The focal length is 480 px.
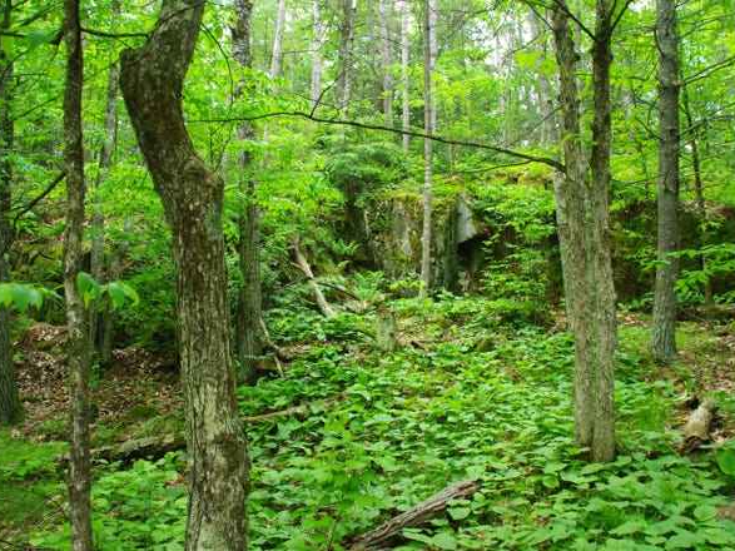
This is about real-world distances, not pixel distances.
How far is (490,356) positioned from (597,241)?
392 cm

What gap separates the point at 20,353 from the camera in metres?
9.00

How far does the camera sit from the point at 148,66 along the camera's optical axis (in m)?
2.59

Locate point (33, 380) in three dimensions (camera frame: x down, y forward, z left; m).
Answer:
(1.78, 8.36, 5.70)

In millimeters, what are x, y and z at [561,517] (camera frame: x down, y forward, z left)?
(1622, 3220, -1301)

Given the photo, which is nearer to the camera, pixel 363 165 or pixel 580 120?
pixel 580 120

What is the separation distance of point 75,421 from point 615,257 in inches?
435

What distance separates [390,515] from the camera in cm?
373

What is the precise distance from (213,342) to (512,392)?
14.0 feet

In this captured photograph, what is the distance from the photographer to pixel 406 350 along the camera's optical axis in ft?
26.7

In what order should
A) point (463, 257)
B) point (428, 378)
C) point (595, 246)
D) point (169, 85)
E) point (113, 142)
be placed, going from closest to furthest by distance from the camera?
1. point (169, 85)
2. point (595, 246)
3. point (428, 378)
4. point (113, 142)
5. point (463, 257)

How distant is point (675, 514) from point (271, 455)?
3.71 m

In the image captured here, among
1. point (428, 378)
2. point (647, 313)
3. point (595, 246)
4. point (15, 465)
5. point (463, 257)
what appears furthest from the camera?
point (463, 257)

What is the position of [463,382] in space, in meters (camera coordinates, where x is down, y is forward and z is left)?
(1.45, 6.54, -1.31)

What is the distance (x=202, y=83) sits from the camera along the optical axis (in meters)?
5.84

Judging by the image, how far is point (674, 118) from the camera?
6851 millimetres

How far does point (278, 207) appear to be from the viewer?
687 cm

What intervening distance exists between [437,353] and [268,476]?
14.2 feet

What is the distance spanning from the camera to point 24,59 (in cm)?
556

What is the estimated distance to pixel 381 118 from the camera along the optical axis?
15346mm

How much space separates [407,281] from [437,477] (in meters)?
8.36

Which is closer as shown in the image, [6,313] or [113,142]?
[6,313]

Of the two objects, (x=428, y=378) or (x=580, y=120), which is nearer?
(x=580, y=120)
